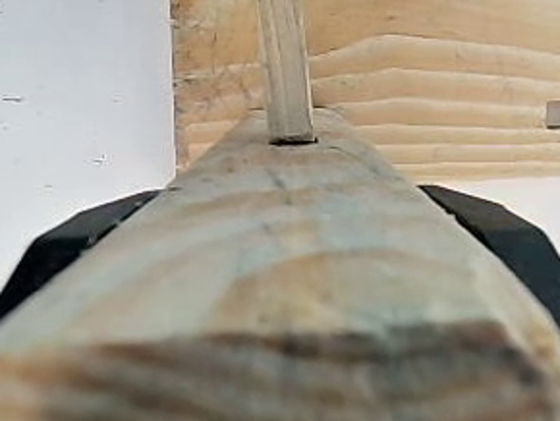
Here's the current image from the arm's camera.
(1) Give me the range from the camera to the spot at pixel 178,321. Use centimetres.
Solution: 5.5 cm, roughly.
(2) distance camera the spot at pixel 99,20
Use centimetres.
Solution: The depth is 26.9 cm.
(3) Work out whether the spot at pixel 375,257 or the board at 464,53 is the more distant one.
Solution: The board at 464,53 is deeper.
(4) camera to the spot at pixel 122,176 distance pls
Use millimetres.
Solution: Depth: 269 mm.
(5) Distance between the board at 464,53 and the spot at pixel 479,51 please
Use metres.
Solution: Looks like 0.005 m.
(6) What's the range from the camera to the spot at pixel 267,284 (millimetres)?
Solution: Approximately 59 mm.
